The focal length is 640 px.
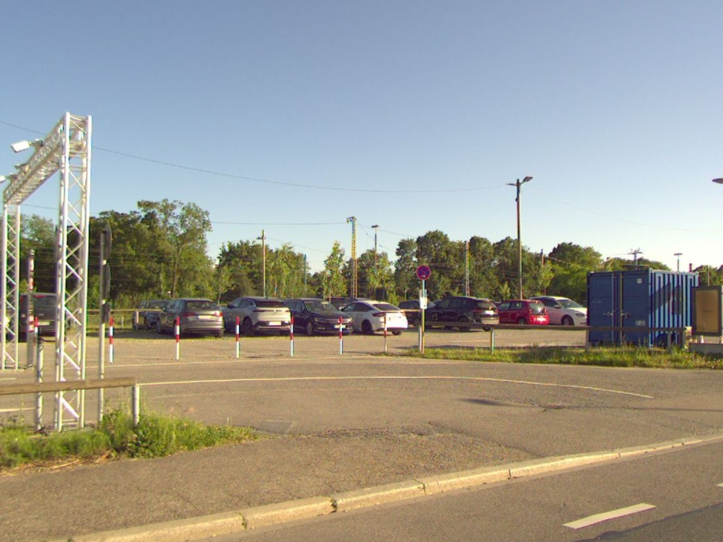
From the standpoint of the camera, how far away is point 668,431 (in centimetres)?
857

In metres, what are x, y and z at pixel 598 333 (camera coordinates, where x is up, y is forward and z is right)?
(-1.87, 20.09, 7.36)

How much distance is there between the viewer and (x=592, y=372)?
1401 centimetres

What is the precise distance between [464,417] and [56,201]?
5.80m

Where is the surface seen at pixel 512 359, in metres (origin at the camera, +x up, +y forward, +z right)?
(-2.19, 16.47, 3.87)

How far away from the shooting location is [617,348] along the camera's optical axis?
56.0ft

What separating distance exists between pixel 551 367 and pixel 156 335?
13.5 m

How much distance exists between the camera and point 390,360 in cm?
1511

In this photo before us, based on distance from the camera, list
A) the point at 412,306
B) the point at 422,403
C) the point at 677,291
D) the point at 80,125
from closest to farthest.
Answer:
the point at 80,125, the point at 422,403, the point at 677,291, the point at 412,306

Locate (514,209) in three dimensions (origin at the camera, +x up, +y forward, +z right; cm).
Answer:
(352, 3862, 911)

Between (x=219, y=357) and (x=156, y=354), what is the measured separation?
5.06ft

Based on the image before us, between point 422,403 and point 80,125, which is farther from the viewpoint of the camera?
point 422,403

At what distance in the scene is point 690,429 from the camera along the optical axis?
8663mm

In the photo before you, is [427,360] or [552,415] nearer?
[552,415]

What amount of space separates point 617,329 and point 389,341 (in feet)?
22.9

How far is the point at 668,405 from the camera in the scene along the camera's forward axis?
34.1 ft

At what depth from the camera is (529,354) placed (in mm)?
17269

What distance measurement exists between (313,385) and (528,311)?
2347cm

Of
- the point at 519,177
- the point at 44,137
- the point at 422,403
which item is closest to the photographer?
the point at 44,137

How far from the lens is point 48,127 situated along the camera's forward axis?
7928 millimetres

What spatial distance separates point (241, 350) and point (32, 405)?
840 cm

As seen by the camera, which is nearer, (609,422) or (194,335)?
(609,422)

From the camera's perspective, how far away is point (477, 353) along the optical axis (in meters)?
17.4
